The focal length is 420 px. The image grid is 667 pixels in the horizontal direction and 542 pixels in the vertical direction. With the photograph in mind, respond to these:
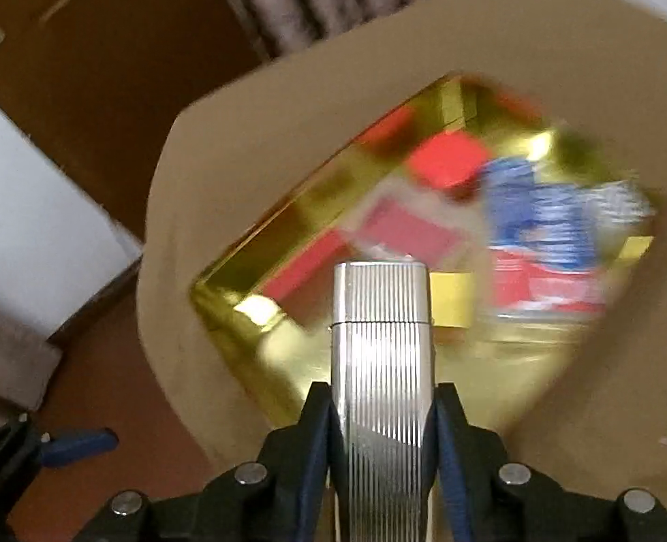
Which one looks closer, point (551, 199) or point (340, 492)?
point (340, 492)

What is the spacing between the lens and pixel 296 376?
271 mm

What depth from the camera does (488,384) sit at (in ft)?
0.77

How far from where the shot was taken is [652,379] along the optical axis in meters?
0.20

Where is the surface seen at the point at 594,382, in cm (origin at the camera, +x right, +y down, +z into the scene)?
(15.9, 6.9, 21.6)

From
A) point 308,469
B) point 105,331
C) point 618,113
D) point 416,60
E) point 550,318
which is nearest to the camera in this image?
point 308,469

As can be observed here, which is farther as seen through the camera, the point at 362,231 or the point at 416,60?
the point at 416,60

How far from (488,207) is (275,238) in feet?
0.51

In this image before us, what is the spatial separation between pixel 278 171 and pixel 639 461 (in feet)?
1.22

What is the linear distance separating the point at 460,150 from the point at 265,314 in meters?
0.19

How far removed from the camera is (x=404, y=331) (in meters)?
0.12

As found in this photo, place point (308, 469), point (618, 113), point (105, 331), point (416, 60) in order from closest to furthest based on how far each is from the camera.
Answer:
point (308, 469)
point (618, 113)
point (416, 60)
point (105, 331)

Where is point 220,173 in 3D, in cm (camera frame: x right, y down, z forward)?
(-11.8, -10.0, 41.5)

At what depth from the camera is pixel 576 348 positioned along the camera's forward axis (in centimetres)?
22.7

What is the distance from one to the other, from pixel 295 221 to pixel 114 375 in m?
1.25

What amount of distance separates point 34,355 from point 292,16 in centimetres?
141.1

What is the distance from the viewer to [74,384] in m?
1.32

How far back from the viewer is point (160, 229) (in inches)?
16.24

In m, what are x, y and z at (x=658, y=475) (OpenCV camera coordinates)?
(0.189, 0.123, 0.171)

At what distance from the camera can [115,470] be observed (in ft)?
3.50

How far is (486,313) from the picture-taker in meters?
0.25

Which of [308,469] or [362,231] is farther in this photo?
[362,231]
